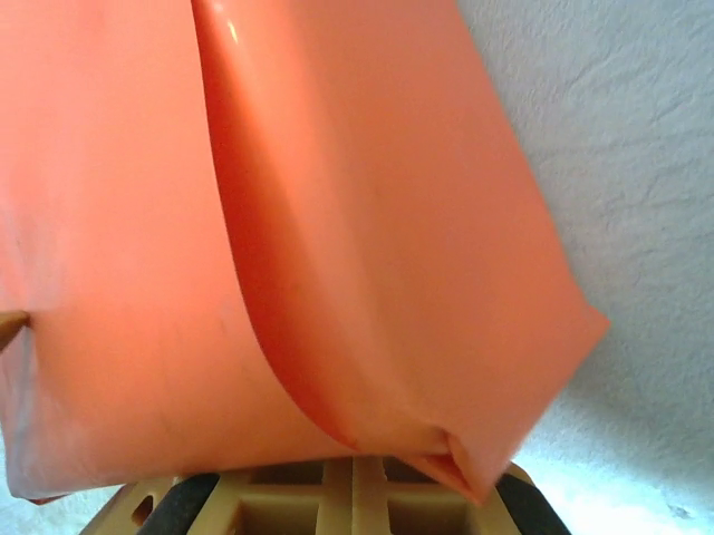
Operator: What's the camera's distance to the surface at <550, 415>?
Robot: 10.1 cm
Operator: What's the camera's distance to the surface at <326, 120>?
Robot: 5.8 cm
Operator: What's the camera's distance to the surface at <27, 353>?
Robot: 11.2 cm
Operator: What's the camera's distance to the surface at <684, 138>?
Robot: 8.1 cm
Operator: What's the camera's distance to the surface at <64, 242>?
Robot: 9.3 cm
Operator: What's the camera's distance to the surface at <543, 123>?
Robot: 9.5 cm
